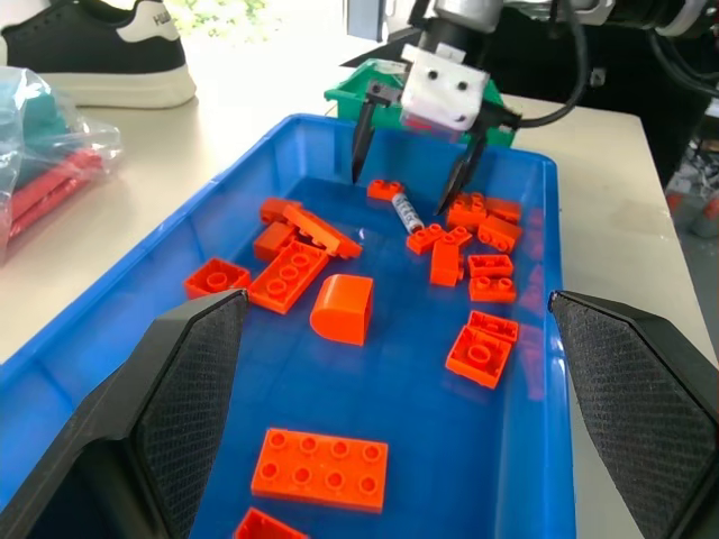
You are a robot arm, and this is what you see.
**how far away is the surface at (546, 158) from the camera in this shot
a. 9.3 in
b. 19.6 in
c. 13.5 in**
c

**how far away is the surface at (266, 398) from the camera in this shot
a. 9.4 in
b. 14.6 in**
a

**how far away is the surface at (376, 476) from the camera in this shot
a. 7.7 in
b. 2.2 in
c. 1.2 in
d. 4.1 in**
a

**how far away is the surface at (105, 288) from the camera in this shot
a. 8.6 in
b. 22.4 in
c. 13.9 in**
a

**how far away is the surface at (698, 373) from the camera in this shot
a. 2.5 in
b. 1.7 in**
a

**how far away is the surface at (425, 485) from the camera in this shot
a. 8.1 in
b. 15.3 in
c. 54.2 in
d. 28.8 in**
a

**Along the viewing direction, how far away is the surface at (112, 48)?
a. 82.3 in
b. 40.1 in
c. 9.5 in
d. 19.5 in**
d

